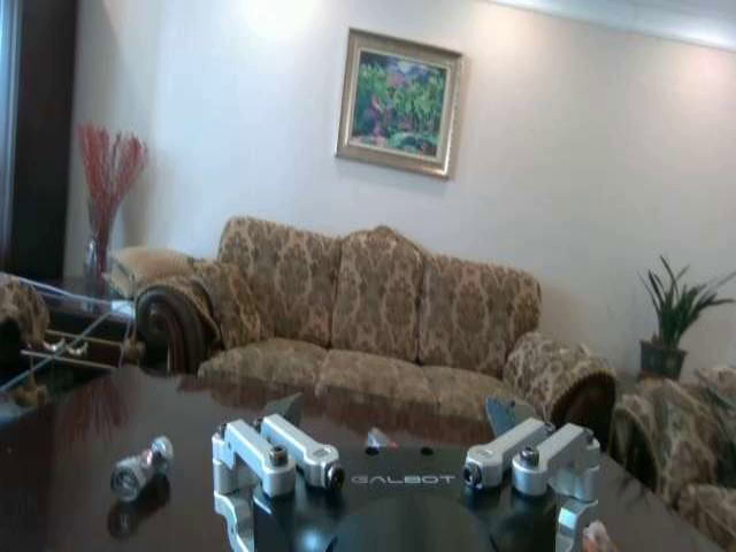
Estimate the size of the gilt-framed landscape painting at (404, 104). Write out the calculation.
True size: about 82.6 cm
Endpoints: (342, 92), (458, 116)
Size in pixels = sqrt((458 - 342)^2 + (116 - 92)^2) = 118 px
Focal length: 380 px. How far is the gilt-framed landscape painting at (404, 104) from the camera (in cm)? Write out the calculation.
Depth = focal length * true size / size in pixels = 380 * 82.6 / 118 = 266.0 cm
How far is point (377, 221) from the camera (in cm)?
267.5
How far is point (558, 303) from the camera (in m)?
2.719
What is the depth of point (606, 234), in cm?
271.6
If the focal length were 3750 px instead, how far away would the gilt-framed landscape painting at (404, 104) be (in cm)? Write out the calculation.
Depth = focal length * true size / size in pixels = 3750 * 82.6 / 118 = 2625.0 cm
